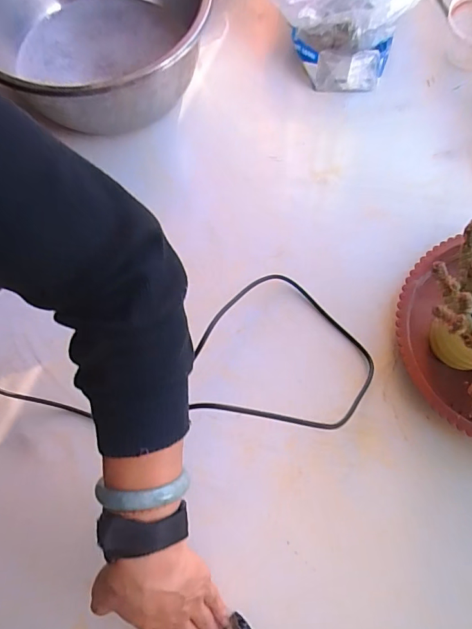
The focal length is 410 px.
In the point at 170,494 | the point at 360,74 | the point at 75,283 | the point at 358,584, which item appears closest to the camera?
the point at 75,283

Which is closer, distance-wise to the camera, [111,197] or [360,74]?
[111,197]

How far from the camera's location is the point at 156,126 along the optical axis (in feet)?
1.92

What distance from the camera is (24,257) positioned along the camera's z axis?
21.1cm

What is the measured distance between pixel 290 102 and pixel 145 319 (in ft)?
1.50

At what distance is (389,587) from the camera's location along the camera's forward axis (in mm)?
369

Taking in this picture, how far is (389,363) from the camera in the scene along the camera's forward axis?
44.8cm

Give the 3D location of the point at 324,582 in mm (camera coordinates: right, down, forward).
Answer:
(86, 263, 370)

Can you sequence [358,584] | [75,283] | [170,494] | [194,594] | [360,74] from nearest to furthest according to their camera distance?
1. [75,283]
2. [170,494]
3. [194,594]
4. [358,584]
5. [360,74]

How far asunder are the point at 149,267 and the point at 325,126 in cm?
41.4

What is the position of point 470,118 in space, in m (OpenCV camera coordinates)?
(0.316, -0.260, 0.562)

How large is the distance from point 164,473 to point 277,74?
543 millimetres

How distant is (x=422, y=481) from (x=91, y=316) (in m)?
0.36

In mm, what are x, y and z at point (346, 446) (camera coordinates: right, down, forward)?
(117, 141, 413)

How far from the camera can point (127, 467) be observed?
261mm

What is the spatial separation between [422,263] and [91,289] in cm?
37.8

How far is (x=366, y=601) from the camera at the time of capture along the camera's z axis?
0.36m

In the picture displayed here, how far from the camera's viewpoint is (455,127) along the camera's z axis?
0.55m

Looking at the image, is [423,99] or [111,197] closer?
[111,197]

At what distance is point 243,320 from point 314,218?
15.4cm

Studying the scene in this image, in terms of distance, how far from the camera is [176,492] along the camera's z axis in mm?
274

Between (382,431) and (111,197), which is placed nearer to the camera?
(111,197)

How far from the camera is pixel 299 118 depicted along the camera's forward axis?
1.843ft
